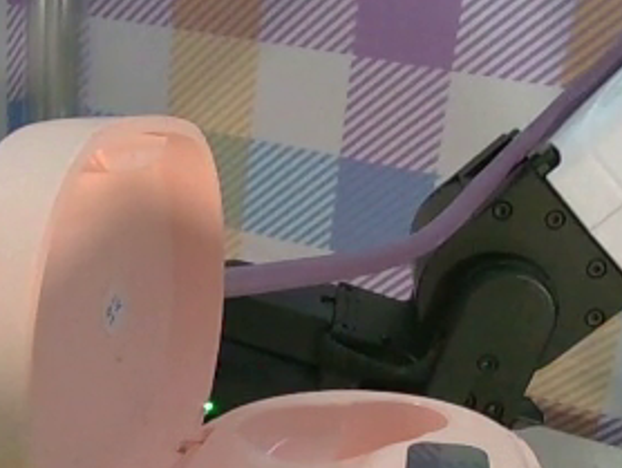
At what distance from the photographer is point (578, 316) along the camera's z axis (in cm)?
28.9

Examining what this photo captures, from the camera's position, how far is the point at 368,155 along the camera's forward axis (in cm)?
77.4

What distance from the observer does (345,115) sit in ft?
2.536

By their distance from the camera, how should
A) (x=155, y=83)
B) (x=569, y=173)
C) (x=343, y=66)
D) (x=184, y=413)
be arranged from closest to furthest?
(x=184, y=413), (x=569, y=173), (x=343, y=66), (x=155, y=83)

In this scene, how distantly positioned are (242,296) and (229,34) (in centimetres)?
53.2

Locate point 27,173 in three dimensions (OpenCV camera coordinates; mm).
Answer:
(-21, -4, 66)

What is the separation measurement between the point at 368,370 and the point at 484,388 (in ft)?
0.138

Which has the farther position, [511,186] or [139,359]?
[511,186]

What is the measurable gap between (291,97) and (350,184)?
0.093 metres

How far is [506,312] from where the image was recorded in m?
0.277

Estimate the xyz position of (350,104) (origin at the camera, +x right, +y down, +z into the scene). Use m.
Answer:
(0.035, -0.112, 0.768)

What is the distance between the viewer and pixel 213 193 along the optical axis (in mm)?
104

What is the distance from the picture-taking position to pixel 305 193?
2.640 ft

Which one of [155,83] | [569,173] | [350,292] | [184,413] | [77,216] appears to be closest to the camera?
[77,216]

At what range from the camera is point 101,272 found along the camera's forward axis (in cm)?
7.9

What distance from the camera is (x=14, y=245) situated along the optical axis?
0.062 metres

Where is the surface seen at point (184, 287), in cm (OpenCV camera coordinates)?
(-1.5, 0.6, 10.2)

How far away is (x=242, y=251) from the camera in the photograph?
0.843 meters

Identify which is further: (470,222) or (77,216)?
(470,222)

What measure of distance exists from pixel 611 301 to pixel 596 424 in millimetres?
500

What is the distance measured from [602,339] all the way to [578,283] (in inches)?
18.63

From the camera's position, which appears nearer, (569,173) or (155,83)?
(569,173)
